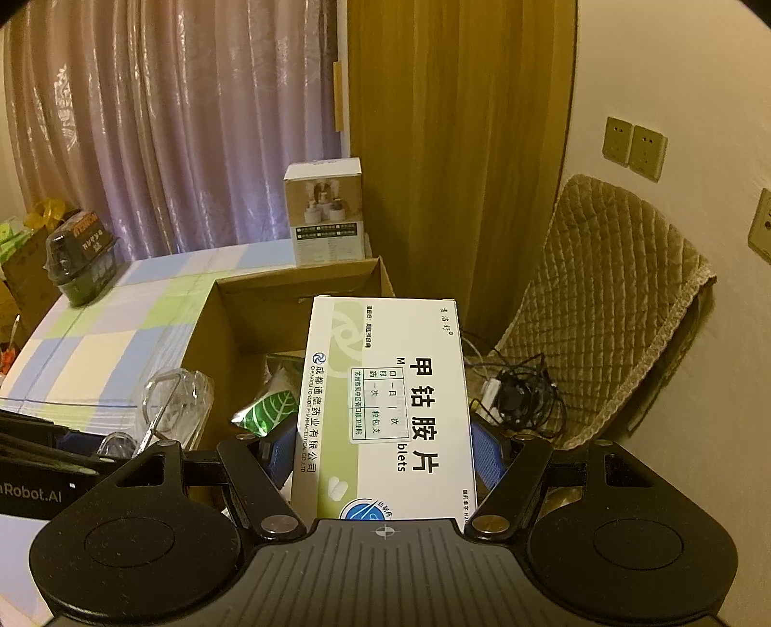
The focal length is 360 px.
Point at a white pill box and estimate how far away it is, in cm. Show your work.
Location: (391, 410)
Opposite edges: (300, 409), (468, 413)
Size in pixels = √((468 - 300)² + (413 - 409)²) = 168 px
Actual size ≈ 6.2 cm
Distance from the camera = focal length · actual size / size in pixels = 360 · 6.2 / 168 = 13.3 cm
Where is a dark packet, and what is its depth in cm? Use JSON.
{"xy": [82, 256], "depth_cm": 55.0}
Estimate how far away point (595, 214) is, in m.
0.577
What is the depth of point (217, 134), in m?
1.266
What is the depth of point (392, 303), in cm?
15.8
